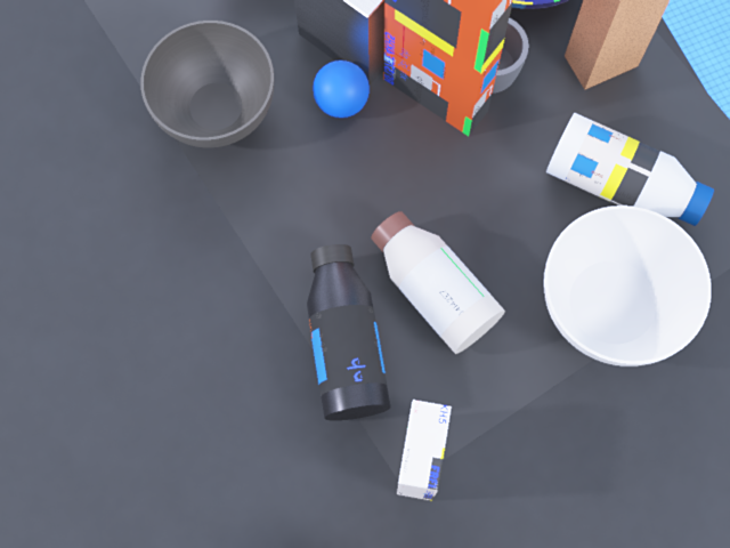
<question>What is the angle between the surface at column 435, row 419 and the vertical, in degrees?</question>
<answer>90</answer>
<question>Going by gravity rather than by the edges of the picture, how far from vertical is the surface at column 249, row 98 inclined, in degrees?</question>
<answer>55</answer>
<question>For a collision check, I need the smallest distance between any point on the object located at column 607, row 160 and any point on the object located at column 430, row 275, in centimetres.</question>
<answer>9.7</answer>
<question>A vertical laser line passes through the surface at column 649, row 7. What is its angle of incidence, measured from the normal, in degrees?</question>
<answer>90</answer>
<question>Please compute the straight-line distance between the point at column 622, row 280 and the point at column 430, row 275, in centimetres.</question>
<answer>14.9</answer>
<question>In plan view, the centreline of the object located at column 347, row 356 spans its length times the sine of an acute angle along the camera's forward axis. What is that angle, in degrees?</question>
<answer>81</answer>
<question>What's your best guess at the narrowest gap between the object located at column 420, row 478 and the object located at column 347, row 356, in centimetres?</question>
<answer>1.4</answer>
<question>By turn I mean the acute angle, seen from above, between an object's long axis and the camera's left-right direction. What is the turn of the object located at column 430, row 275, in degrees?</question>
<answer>51</answer>
